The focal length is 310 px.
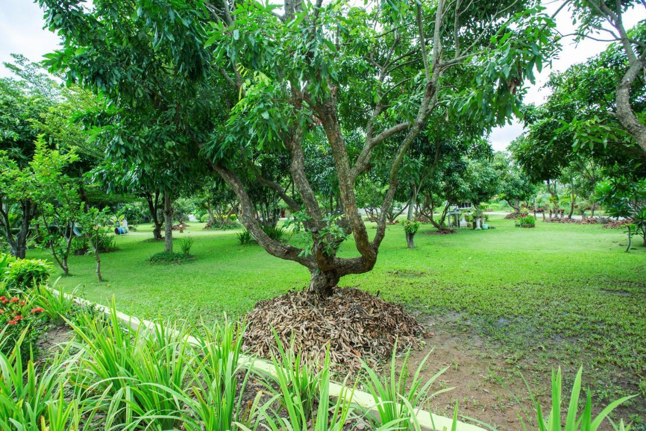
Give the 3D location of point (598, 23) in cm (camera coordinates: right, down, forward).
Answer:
(372, -259, 421)

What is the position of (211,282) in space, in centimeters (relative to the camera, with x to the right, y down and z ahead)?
(-210, 127, 590)

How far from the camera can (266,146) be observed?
3.20 m

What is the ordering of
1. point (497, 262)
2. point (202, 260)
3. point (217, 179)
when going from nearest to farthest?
point (217, 179), point (497, 262), point (202, 260)

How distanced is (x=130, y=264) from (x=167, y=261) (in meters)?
1.00

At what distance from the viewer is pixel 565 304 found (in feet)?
13.1

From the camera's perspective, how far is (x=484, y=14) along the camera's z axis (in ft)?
11.8

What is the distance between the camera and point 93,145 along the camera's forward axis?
8.59 metres

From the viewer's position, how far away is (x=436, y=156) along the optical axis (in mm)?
8562

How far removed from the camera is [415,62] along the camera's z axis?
436cm

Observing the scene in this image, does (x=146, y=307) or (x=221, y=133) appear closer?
(x=221, y=133)

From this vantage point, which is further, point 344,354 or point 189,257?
point 189,257

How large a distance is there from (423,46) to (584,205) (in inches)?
998

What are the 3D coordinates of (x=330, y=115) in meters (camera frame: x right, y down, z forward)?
(0.07, -0.89, 2.80)

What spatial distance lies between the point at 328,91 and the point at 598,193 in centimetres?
867

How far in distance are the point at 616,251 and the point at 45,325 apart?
36.2 feet

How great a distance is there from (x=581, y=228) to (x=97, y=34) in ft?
56.0

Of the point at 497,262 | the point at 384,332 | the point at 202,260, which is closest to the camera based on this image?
the point at 384,332

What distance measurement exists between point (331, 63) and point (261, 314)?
2.41m

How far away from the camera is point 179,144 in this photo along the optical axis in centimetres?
327

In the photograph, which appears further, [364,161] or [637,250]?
[637,250]

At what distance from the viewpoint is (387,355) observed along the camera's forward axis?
270 cm

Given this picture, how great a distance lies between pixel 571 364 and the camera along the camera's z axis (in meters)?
2.54
